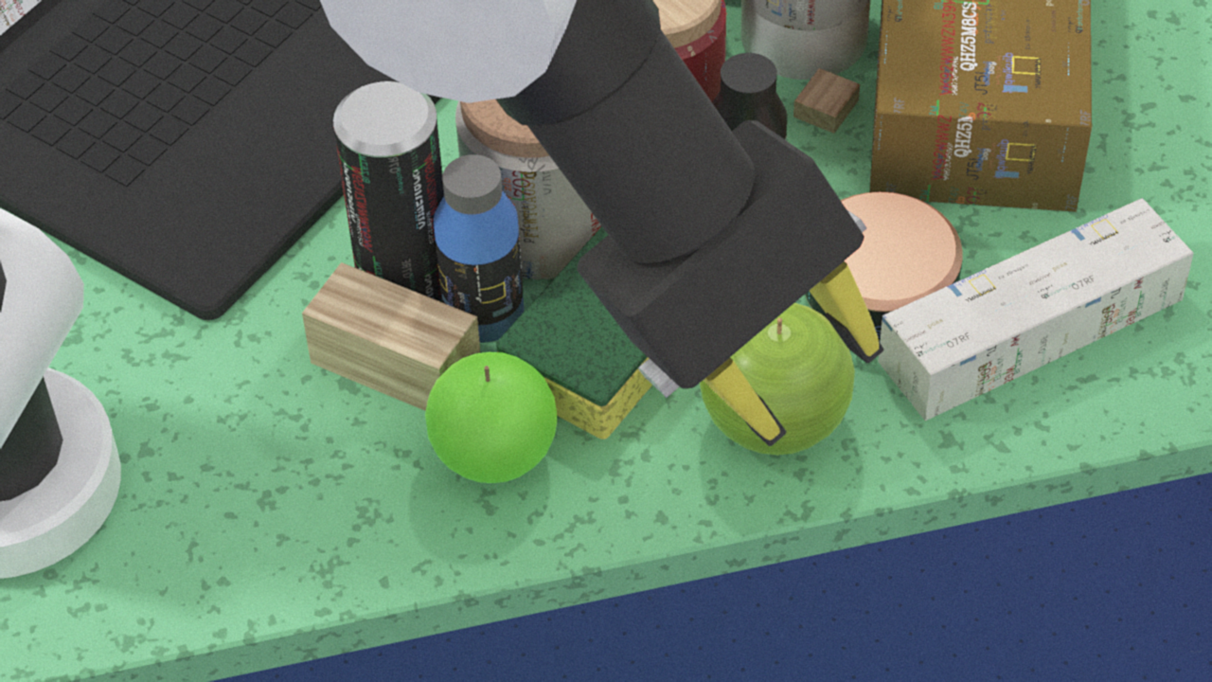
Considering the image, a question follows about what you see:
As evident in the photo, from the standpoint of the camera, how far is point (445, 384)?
129.2cm

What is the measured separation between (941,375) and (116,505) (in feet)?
1.416

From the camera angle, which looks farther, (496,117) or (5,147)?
(5,147)

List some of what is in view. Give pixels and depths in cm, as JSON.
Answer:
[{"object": "box", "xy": [1033, 308], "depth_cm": 133.5}, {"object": "can", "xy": [391, 183], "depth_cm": 130.7}]

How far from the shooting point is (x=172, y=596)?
128.1 centimetres

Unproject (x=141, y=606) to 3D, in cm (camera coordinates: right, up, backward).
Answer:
(-23.3, -13.3, -127.8)

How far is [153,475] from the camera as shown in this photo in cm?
132.9

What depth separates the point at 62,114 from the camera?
1.478 meters

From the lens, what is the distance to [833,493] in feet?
4.306

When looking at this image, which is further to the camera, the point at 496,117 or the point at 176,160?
the point at 176,160

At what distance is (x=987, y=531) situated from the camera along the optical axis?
7.815 ft

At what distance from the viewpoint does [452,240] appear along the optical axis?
1322mm

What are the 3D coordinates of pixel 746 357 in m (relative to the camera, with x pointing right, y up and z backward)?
(0.071, -0.008, -1.282)

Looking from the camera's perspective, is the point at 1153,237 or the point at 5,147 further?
the point at 5,147

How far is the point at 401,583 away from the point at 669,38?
0.324m

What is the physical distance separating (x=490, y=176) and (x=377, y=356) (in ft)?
0.373

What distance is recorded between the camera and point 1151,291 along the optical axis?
1364 millimetres

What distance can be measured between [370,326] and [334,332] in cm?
2.0
